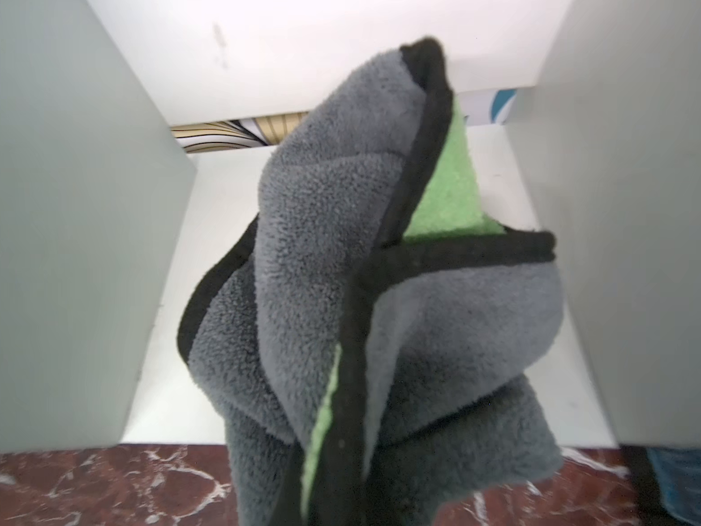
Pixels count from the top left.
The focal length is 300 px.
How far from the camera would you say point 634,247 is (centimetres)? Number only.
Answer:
9.6
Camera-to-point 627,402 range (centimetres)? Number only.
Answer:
10.3
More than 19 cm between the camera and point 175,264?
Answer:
no
